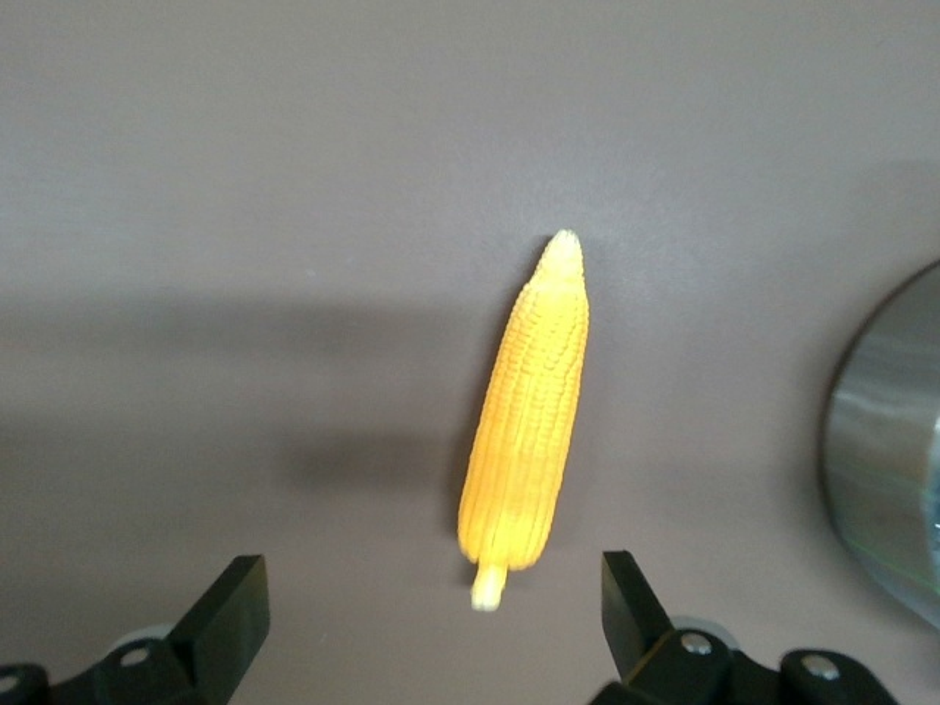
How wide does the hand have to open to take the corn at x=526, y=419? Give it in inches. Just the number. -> 1.8
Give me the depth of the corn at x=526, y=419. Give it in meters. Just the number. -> 0.268
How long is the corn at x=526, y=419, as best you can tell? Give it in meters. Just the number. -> 0.196
